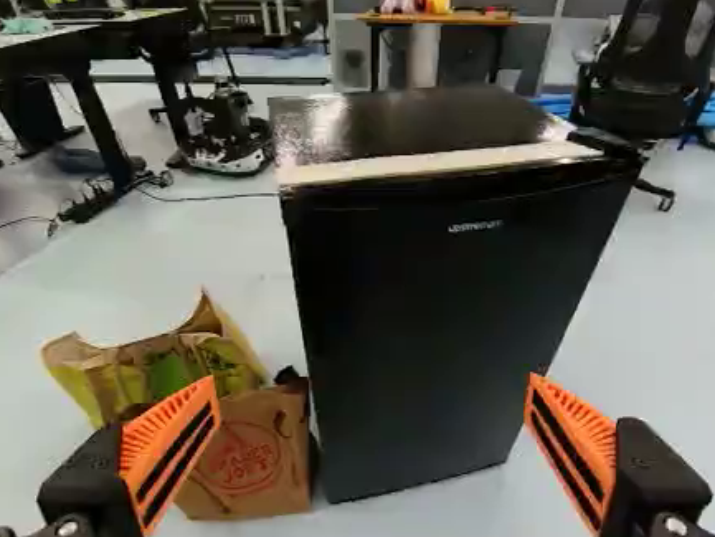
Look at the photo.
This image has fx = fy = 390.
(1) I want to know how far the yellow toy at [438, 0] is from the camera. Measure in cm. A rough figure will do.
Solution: Approx. 250 cm.
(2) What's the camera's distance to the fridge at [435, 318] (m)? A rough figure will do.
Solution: Approx. 0.57 m.
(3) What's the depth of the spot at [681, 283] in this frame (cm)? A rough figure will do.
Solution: Approx. 149 cm.
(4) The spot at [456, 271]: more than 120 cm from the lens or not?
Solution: No.
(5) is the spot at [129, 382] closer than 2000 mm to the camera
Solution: Yes.
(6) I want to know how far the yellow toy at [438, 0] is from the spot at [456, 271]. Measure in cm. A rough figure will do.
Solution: Approx. 258 cm.
